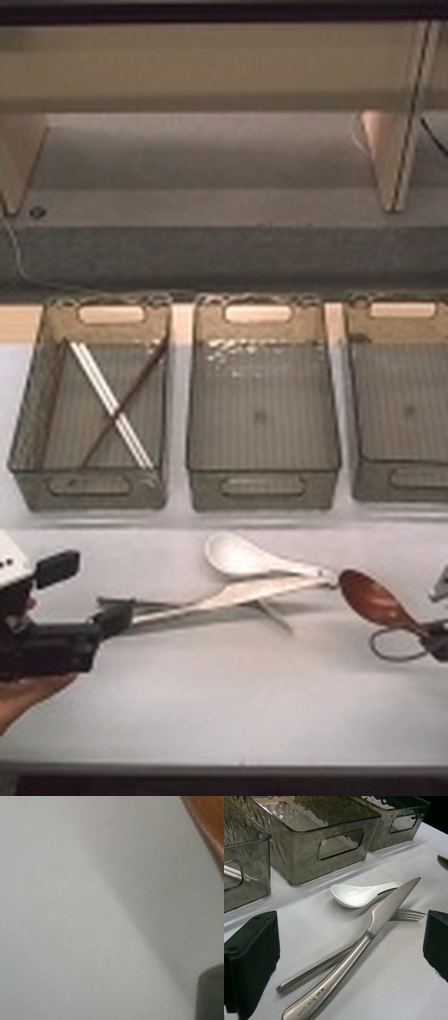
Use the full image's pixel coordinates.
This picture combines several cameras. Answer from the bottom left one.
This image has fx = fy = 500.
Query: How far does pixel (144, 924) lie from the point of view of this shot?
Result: Around 0.158 m.
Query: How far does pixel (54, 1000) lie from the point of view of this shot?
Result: Around 0.157 m.
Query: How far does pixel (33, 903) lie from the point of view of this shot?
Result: Around 0.167 m.
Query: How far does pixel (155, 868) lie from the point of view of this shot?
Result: Around 0.163 m.
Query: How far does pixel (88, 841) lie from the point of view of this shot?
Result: Around 0.169 m.
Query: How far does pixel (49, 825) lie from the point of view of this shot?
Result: Around 0.173 m.
